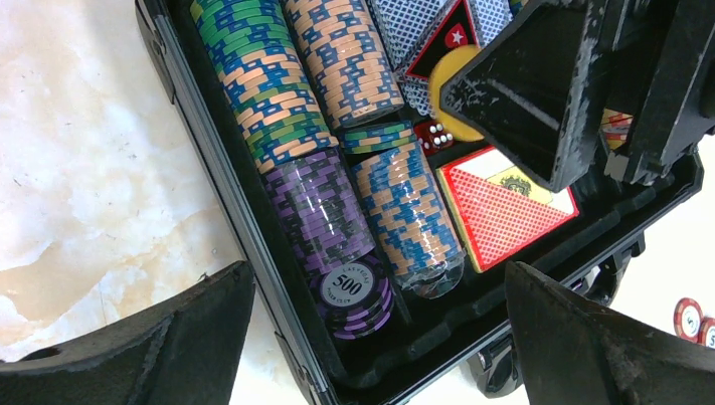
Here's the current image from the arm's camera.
How far is it from point 168,140 over to point 383,140? Measure in centimetres.
Answer:
About 10.3 centimetres.
How far is it from point 290,356 over to point 265,155? Measure in centimetres.
Answer:
About 9.4 centimetres.
How far is it from point 559,177 over to point 66,372? Measure in centimetres.
Answer:
About 14.4 centimetres.
What's the distance from my viewpoint to point 360,312? Measure in centimetres.
Answer:
About 19.9 centimetres.
From the camera's point of view, which is nearer: point 265,155 or point 559,177?
Answer:
Point 559,177.
Depth to point 290,356, please. Measure in centimetres.
Answer:
About 20.3 centimetres.
What's the camera depth reading for point 383,140? Measure in centimetres.
Answer:
About 20.9 centimetres.
